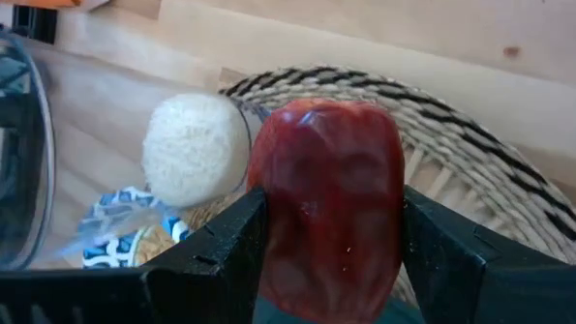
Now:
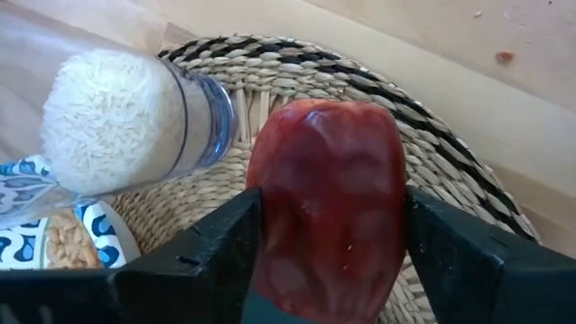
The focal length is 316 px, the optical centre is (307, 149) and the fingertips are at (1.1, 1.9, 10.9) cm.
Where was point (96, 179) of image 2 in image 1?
[189, 193]
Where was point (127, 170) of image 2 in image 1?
[211, 183]
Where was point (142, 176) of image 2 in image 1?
[222, 188]
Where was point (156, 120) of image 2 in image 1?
[228, 141]
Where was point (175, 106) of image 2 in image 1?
[240, 129]
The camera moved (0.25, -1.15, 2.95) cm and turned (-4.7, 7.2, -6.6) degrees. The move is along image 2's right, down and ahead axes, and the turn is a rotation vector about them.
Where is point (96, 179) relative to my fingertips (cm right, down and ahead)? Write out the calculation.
Match in image 1: (189, 193)
Lens distortion: small
Without the rotation = (189, 193) rotated by (4.7, -7.2, 6.6) degrees = (139, 152)
Disparity in x = 139 - 96 = 43 px
Pixels from centre = 139 - 307 = -168 px
Depth = (focal length × move right - pixels from centre × move ahead) / disparity = (316 × 0.25 - (-168) × 2.95) / 43 = (79 - (-495.6)) / 43 = 574.6 / 43 = 13.4 cm
Right of the camera ≈ -9.1 cm
Down from the camera ≈ 1.3 cm
Offset = (right, down, depth) - fingertips = (-9.1, 1.3, 13.4) - (1.1, 1.9, 10.9) = (-10.2, -0.6, 2.5) cm
Would closing now pinch that exact spot? no
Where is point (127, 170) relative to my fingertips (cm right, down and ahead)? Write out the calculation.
Match in image 1: (211, 183)
Lens distortion: small
Without the rotation = (211, 183) rotated by (4.7, -7.2, 6.6) degrees = (164, 144)
Disparity in x = 164 - 127 = 37 px
Pixels from centre = 164 - 307 = -143 px
Depth = (focal length × move right - pixels from centre × move ahead) / disparity = (316 × 0.25 - (-143) × 2.95) / 37 = (79 - (-421.85)) / 37 = 500.85 / 37 = 13.5 cm
Right of the camera = (x - centre x) × depth / focal length = (127 - 307) × 13.5 / 316 = -7.7 cm
Down from the camera = (y - centre y) × depth / focal length = (170 - 149) × 13.5 / 316 = 0.9 cm
Offset = (right, down, depth) - fingertips = (-7.7, 0.9, 13.5) - (1.1, 1.9, 10.9) = (-8.8, -1.0, 2.6) cm
Would closing now pinch that exact spot? no
